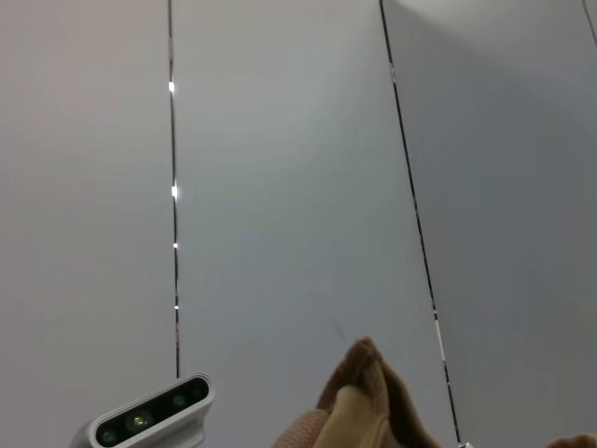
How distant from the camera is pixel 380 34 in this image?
1064mm

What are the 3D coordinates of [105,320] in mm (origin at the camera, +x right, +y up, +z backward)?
(-255, -122, -729)

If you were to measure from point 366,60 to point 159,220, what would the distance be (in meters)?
0.488

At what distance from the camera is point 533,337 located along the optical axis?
67.4cm

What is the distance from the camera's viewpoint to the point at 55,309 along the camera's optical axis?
0.718 meters

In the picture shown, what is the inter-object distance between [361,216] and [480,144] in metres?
0.211

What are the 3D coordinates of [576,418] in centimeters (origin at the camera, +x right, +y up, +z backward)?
(29.0, -20.6, -60.9)

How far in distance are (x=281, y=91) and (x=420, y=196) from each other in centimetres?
29.0

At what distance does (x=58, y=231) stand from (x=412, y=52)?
637 millimetres

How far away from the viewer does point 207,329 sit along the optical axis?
757 millimetres

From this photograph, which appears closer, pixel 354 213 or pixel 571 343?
pixel 571 343

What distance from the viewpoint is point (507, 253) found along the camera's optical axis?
724 millimetres

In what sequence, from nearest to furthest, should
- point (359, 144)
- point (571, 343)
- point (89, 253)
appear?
point (571, 343)
point (89, 253)
point (359, 144)

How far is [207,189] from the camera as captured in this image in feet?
2.754

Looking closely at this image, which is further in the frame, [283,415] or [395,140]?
[395,140]

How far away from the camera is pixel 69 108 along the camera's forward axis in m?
0.835

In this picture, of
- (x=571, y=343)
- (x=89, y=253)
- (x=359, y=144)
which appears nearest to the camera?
(x=571, y=343)

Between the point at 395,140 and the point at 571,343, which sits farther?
the point at 395,140

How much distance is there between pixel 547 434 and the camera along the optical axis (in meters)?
0.647

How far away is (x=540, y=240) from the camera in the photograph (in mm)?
669

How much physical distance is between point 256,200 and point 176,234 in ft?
0.433

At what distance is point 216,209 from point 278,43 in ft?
1.129

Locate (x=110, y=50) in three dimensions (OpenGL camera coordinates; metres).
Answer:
(-0.304, 0.273, -0.892)
